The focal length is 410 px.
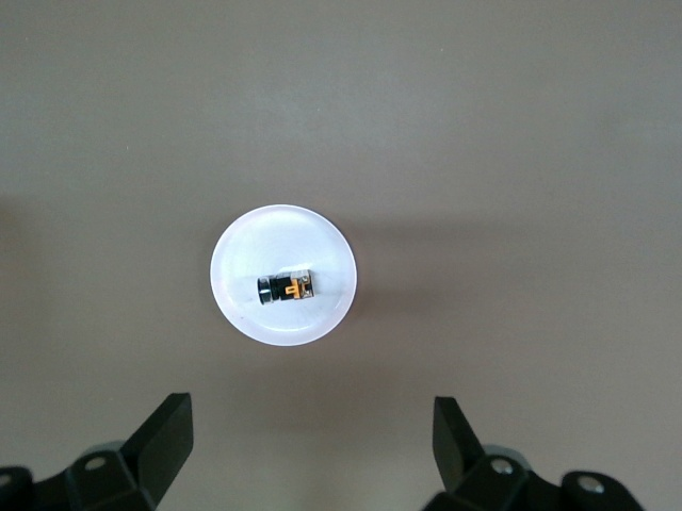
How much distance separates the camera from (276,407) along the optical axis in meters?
0.58

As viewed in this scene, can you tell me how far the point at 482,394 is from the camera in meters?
0.57

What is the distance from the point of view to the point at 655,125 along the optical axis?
497 mm

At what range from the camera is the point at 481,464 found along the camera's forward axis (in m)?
0.11

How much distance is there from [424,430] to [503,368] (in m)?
0.14

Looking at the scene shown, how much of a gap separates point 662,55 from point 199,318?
2.149 ft

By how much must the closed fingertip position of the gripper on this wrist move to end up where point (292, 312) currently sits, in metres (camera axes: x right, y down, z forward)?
(-0.057, 0.013, 0.382)

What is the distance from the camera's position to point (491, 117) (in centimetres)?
49.6

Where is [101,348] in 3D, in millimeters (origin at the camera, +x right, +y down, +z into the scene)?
(-333, 126, 563)

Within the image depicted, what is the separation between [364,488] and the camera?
61.0cm

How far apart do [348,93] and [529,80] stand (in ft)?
0.70

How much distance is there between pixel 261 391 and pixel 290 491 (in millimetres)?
170

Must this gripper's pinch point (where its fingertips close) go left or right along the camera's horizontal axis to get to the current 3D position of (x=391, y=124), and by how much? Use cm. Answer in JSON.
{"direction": "right", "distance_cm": 6.9}

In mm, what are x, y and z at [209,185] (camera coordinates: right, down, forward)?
(-168, -89, 515)

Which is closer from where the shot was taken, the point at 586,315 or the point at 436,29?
the point at 436,29

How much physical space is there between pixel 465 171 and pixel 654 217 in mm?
253

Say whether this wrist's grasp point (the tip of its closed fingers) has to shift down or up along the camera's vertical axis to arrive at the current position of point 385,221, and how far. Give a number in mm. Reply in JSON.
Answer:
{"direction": "up", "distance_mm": 104}

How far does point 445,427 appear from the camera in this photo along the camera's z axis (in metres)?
0.13

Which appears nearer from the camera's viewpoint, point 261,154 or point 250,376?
point 261,154

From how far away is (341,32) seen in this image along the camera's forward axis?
1.561 feet

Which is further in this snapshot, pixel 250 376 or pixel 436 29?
pixel 250 376

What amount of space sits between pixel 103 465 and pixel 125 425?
0.58 m

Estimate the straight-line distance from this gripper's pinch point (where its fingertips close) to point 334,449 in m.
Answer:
0.48

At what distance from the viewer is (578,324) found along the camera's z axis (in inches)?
21.77

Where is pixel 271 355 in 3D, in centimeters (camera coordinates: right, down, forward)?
(-9.9, 13.4, 56.5)
